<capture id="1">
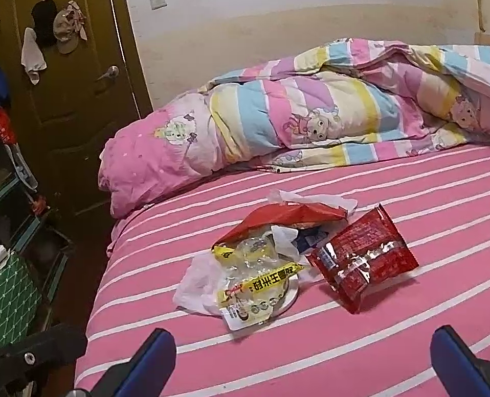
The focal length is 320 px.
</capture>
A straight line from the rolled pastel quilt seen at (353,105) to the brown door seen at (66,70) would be 1612 mm long.
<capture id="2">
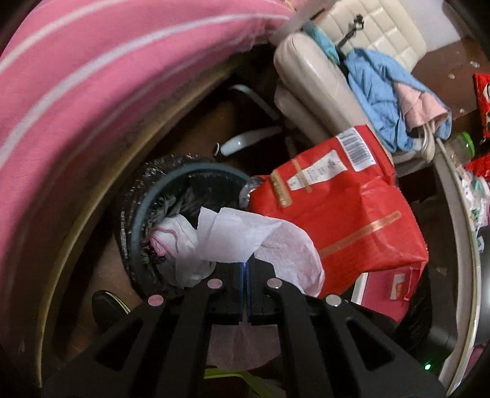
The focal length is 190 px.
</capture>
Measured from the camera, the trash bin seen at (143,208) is 224 mm away.
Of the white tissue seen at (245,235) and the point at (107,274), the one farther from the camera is the point at (107,274).
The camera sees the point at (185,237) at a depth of 432 mm.
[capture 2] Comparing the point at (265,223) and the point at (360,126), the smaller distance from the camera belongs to the point at (265,223).
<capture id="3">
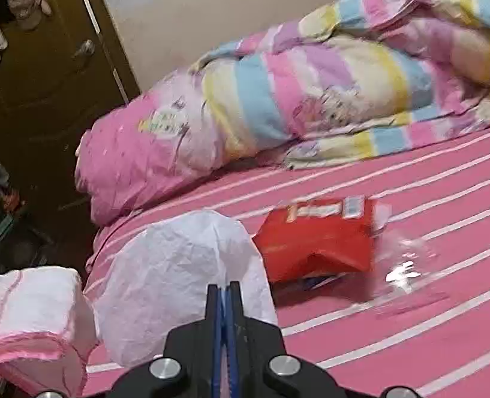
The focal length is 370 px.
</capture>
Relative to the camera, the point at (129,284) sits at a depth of 134 mm.
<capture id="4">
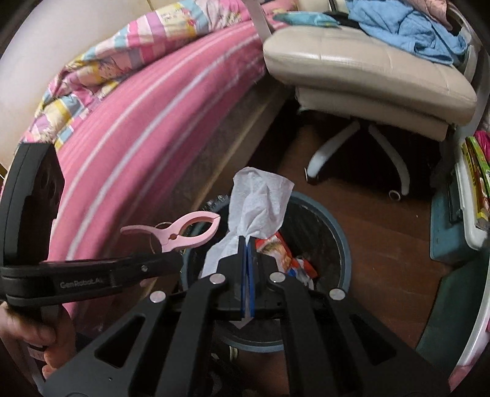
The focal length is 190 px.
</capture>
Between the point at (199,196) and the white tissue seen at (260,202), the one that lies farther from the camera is the point at (199,196).
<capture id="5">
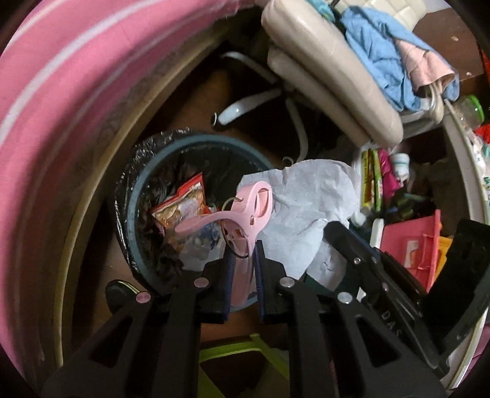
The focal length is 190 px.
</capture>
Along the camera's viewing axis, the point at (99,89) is 122 mm out.
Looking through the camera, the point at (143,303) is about 63 mm away.
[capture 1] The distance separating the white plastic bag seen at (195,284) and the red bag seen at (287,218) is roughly 155 mm.
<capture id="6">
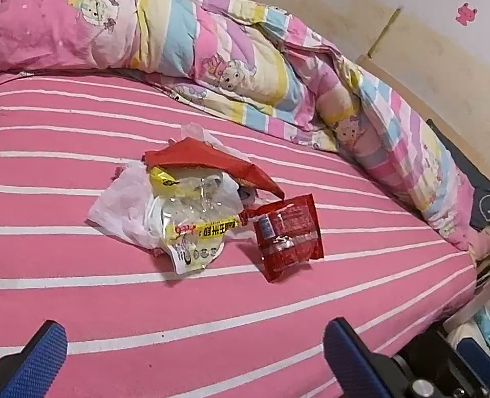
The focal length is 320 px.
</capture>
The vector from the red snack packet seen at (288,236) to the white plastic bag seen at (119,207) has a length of 212 mm.
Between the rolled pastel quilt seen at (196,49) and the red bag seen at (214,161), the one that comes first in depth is the red bag.
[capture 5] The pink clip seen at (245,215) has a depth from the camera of 116 mm.
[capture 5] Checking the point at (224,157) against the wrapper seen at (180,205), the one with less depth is the point at (224,157).
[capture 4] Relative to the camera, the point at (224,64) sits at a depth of 373 mm.
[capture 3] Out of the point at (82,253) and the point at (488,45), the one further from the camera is the point at (82,253).
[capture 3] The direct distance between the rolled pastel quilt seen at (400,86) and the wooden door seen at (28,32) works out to 1679 mm.
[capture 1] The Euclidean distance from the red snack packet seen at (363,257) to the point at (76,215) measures 1968 mm.
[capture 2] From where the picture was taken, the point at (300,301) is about 65 mm away.
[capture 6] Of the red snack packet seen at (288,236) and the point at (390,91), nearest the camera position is the red snack packet seen at (288,236).
